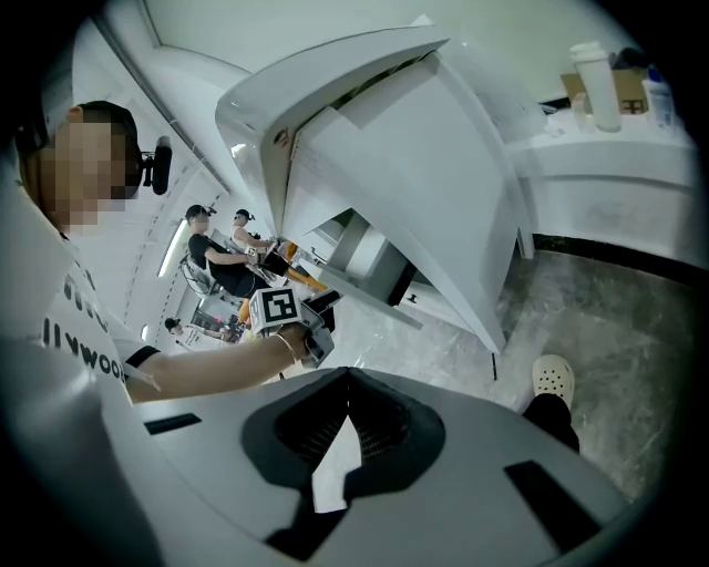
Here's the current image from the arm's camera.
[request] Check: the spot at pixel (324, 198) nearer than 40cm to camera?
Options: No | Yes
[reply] Yes
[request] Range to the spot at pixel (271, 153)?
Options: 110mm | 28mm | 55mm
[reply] 110mm
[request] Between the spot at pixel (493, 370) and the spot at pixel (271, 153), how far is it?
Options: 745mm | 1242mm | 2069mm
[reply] 745mm
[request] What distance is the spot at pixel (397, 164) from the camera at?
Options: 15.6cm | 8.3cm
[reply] 15.6cm
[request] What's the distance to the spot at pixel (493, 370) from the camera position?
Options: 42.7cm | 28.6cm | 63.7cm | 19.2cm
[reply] 42.7cm
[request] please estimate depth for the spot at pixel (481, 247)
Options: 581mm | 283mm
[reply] 283mm
